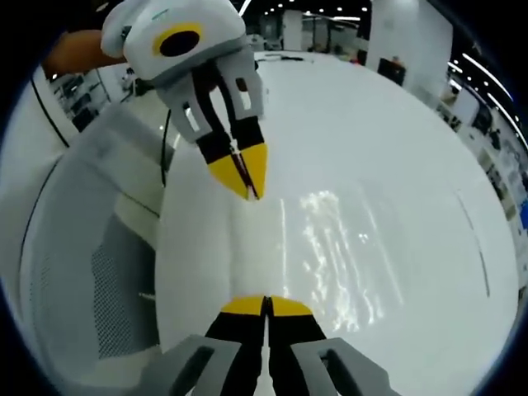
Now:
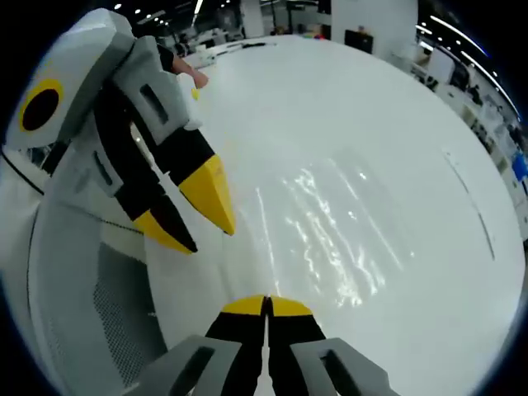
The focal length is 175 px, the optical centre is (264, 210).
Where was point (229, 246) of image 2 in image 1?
[245, 248]
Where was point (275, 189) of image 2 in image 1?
[298, 203]
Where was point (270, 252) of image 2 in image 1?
[283, 263]
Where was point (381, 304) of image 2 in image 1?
[377, 330]
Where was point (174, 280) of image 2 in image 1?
[181, 271]
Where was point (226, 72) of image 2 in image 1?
[265, 80]
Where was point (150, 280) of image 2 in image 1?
[156, 266]
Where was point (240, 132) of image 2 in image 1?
[273, 142]
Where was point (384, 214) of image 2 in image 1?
[394, 246]
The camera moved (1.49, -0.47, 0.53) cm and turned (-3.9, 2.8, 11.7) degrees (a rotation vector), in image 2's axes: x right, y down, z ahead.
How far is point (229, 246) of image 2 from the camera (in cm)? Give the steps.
Match in image 1: (245, 248)
Lens distortion: small
With the camera's turn undone = (245, 248) rotated by (3.9, -2.8, -11.7) degrees = (244, 240)
Parallax in x = 244 - 229 = 15 px
Pixels from centre = 244 - 264 = -20 px
Depth = (focal length * move right - pixels from centre * move ahead) / parallax = (175 * 1.49 - (-20) * 0.53) / 15 = (260.75 - (-10.6)) / 15 = 271.35 / 15 = 18.1 cm
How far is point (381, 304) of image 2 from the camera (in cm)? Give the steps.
Match in image 1: (377, 330)
Lens distortion: too large to triangulate
Depth ≈ 13.4 cm
